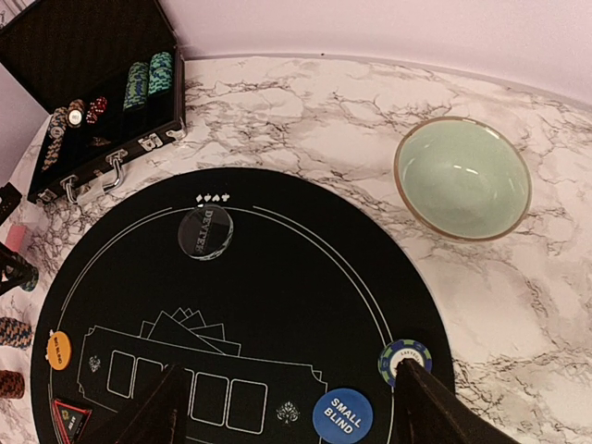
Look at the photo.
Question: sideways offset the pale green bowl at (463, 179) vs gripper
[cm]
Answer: Close to 16.1 cm right.

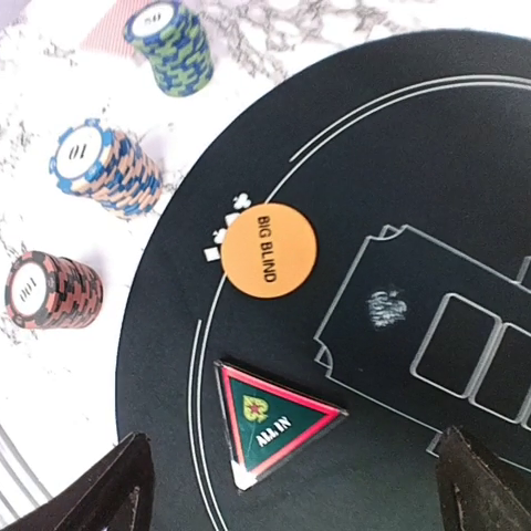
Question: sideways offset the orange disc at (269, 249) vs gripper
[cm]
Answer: Close to 1.3 cm left.

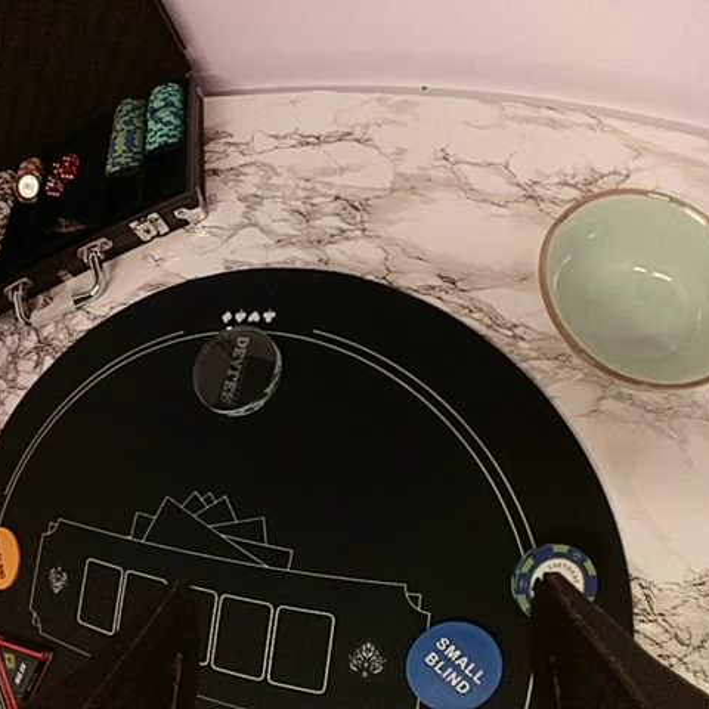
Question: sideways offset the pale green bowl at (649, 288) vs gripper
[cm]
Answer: Close to 16.5 cm right.

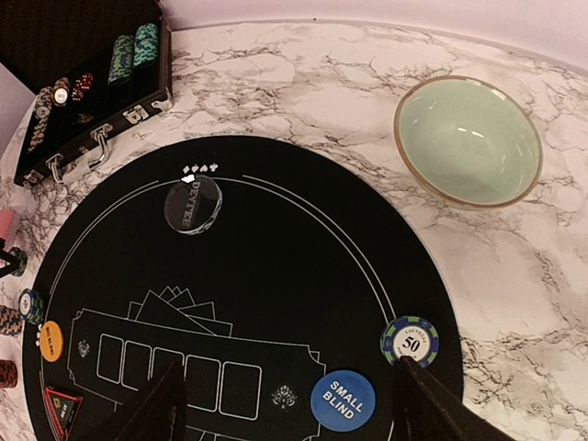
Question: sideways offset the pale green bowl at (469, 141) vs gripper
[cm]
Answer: Close to 15.5 cm right.

